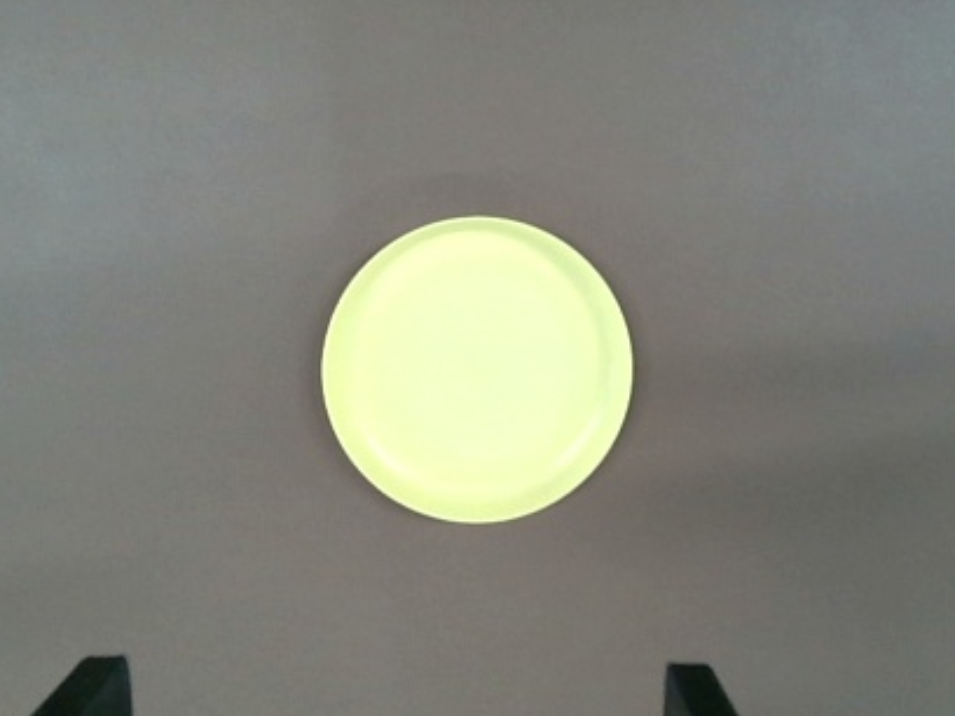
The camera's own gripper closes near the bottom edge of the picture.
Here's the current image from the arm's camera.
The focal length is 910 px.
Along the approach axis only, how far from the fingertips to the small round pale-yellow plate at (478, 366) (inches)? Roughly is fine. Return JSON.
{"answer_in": 15}
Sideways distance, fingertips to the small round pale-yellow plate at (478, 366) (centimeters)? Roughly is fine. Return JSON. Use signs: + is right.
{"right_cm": 2}
